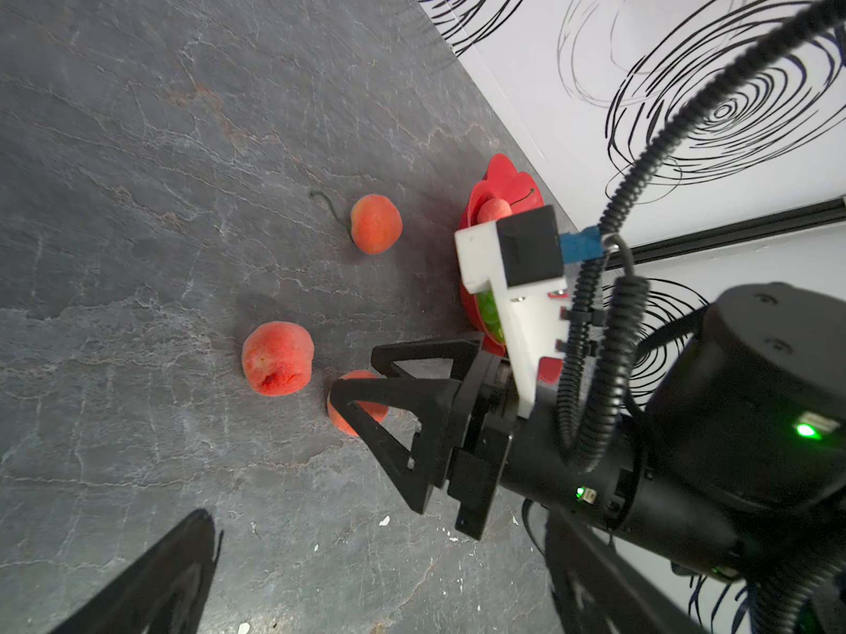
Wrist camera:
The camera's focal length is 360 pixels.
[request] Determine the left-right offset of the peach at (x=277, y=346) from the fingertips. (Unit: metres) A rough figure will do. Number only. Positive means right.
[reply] -0.06
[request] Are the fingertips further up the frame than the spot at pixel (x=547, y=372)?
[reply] no
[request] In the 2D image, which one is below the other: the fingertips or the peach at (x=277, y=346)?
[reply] the fingertips
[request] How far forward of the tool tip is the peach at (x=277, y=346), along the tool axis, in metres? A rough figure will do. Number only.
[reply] 0.11
